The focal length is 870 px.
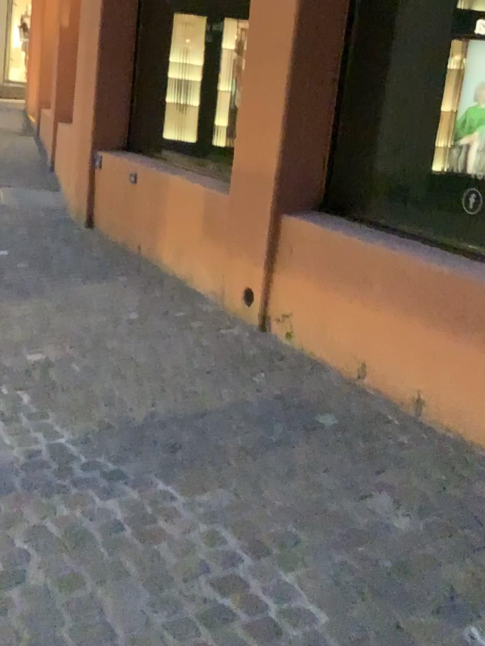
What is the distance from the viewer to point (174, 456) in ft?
10.3

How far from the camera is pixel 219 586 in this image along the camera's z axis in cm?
237

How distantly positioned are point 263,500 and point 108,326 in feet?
6.39

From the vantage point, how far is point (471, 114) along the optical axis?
3.71 metres

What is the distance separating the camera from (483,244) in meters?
3.64

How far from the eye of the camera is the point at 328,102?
178 inches

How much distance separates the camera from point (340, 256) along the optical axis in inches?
161

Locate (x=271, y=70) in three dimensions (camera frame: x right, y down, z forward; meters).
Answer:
(0.15, -1.31, 4.40)

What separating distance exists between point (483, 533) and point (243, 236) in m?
2.45

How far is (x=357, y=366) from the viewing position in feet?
13.2

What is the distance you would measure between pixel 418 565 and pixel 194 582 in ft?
2.10

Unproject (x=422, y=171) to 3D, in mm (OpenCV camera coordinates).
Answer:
(835, -702, 4006)

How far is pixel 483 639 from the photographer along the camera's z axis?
2250 millimetres

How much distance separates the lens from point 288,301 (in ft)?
14.8

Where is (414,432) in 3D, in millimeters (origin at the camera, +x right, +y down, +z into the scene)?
(662, 417, 3441)
